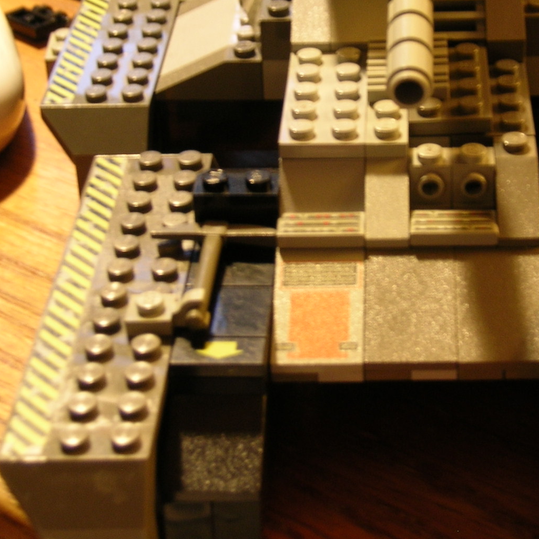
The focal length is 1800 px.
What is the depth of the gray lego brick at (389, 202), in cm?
33.5
